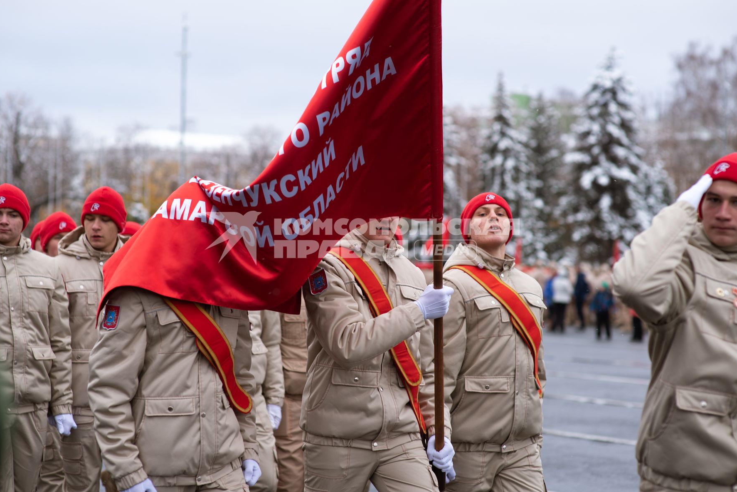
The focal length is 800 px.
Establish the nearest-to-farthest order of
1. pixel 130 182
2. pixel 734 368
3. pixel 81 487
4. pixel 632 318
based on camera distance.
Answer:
pixel 734 368 < pixel 81 487 < pixel 632 318 < pixel 130 182

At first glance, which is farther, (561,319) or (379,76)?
(561,319)

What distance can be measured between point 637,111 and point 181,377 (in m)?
43.8

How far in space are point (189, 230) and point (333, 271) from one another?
0.88 m

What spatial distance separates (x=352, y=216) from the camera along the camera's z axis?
4.43 metres

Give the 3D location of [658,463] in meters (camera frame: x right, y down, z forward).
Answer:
(1.32, 0.99, 3.66)

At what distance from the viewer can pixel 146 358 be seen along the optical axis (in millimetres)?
4099

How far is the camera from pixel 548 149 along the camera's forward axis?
56.1 metres

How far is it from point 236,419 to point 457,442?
1.51 meters

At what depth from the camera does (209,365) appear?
419 cm

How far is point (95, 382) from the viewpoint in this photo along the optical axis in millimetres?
3979

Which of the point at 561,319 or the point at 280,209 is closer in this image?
the point at 280,209

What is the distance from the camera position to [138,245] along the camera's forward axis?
13.8 feet

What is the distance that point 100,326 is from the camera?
4119 mm

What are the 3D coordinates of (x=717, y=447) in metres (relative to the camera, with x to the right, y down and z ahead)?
(1.52, 0.88, 3.51)

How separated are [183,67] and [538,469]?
131ft

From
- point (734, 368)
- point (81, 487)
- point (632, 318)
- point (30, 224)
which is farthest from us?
point (30, 224)

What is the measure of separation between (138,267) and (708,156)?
4513cm

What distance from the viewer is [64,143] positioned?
53.0 meters

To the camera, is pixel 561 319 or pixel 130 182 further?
pixel 130 182

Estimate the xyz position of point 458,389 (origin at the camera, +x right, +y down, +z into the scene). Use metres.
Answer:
(0.57, 0.91, 5.11)

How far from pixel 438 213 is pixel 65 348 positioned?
341 cm

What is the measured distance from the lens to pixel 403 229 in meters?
9.21
